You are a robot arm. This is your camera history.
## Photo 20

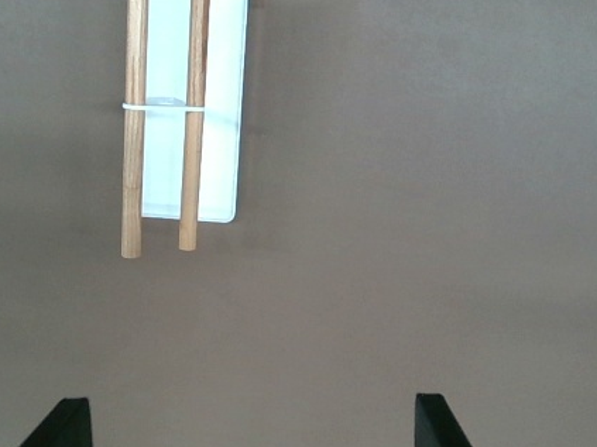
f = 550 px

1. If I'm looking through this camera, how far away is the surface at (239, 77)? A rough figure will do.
520 mm
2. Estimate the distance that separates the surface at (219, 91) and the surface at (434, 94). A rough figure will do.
212 mm
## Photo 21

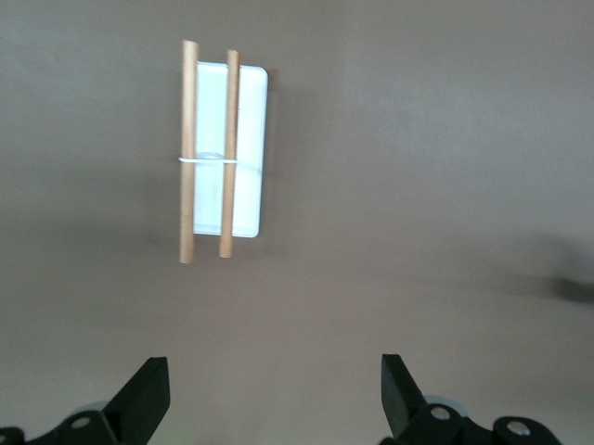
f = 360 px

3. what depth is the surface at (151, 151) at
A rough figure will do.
513 mm
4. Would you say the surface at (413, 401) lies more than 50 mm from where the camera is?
yes
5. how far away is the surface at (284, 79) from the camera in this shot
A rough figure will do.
495 mm
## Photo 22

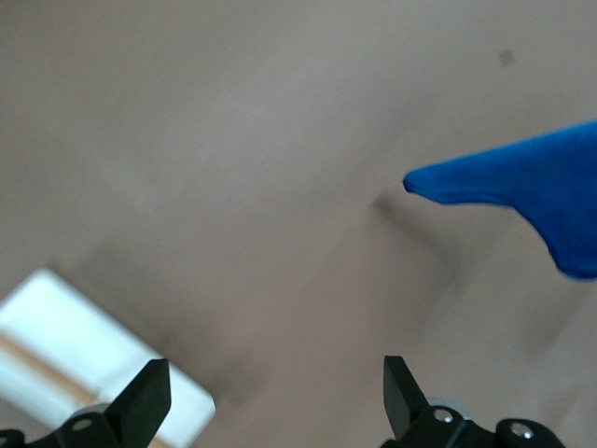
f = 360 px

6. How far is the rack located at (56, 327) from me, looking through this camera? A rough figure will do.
373 mm
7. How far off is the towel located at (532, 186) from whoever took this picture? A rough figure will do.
347 mm
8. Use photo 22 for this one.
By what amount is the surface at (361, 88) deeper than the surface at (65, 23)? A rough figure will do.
109 mm
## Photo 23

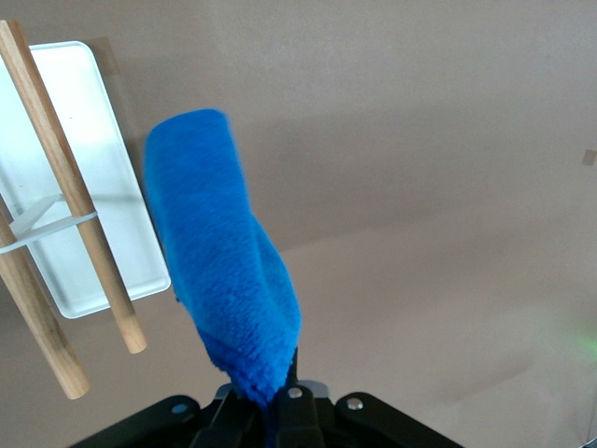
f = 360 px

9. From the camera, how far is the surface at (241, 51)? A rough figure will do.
347 mm
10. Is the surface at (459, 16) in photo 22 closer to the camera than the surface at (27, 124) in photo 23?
no
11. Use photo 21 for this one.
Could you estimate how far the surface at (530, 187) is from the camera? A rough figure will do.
541 mm
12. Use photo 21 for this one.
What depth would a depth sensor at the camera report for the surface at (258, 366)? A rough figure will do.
600 mm
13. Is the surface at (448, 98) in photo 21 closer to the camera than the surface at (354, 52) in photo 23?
no
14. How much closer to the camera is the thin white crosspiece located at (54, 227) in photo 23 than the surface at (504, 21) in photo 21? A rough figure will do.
253 mm
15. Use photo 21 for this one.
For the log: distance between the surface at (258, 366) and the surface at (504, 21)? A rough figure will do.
632 mm
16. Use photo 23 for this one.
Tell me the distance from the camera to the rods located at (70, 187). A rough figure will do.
235 mm
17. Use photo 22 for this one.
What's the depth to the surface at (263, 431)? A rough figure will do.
444 mm
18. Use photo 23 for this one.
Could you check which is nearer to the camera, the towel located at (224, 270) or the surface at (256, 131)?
the towel located at (224, 270)
